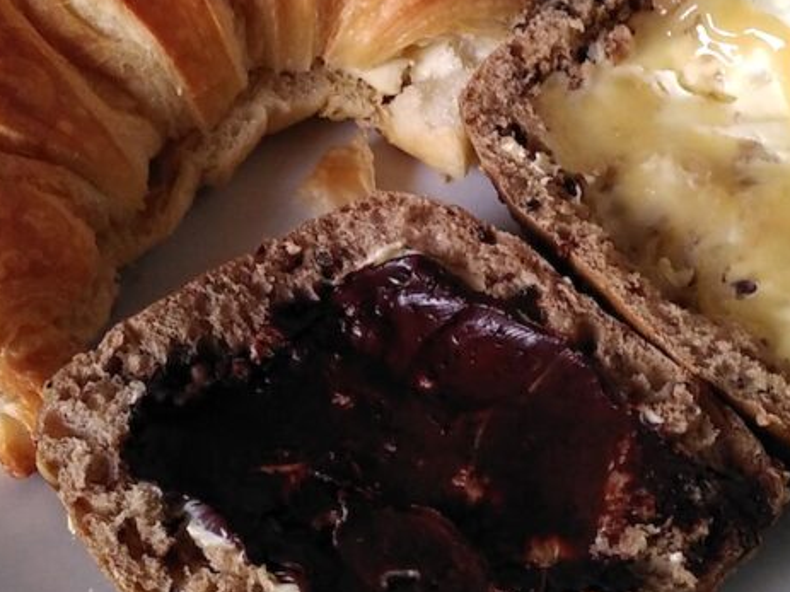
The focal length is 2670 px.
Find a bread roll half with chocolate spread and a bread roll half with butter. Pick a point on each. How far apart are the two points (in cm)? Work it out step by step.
Bread roll half with chocolate spread: pixel (405, 466), depth ≈ 41.6 cm
Bread roll half with butter: pixel (789, 166), depth ≈ 45.9 cm
Gap across the image ≈ 7.9 cm
Depth gap = 45.9 − 41.6 = 4.3 cm
Total distance = √(gap across the image² + depth gap²) = √(7.9² + 4.3²) = 9.0 cm
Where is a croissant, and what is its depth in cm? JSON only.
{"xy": [108, 58], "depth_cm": 47.4}
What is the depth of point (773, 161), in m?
0.460
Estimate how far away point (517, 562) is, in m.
0.408
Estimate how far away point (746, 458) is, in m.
0.431
